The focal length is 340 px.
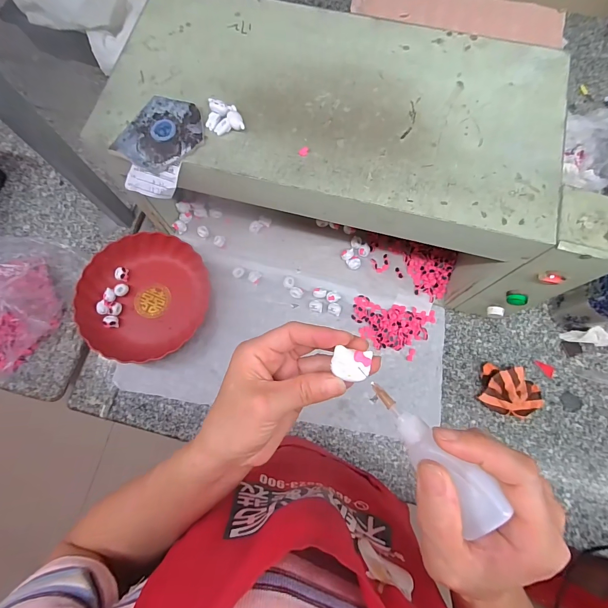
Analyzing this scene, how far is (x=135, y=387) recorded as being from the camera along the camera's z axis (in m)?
0.631

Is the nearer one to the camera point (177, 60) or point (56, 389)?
point (177, 60)

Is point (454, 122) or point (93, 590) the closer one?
point (93, 590)

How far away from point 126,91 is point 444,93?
16.25 inches

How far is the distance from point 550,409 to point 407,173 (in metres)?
0.516

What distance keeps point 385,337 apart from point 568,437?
361 mm

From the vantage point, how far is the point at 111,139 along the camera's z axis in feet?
1.390

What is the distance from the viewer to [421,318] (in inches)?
25.67

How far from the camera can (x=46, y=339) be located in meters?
0.650

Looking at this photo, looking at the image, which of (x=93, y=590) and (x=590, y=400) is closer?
(x=93, y=590)

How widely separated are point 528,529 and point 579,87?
104.3cm

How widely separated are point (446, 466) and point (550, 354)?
60.6cm

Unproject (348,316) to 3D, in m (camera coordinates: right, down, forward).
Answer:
(0.087, 0.024, 0.663)

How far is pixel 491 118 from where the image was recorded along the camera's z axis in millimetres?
427

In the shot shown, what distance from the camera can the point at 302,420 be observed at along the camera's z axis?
24.10 inches

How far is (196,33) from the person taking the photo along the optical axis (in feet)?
1.556

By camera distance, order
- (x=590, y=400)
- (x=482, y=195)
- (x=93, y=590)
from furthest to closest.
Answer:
(x=590, y=400) → (x=482, y=195) → (x=93, y=590)

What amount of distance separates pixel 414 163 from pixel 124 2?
75.7 centimetres

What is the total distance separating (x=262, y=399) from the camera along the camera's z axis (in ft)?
0.707

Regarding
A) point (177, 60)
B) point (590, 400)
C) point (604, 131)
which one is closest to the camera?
point (177, 60)

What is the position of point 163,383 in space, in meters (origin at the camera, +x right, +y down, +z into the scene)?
(-0.263, 0.148, 0.634)

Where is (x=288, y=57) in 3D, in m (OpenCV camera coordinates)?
(-0.021, -0.333, 0.458)

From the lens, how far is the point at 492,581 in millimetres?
169
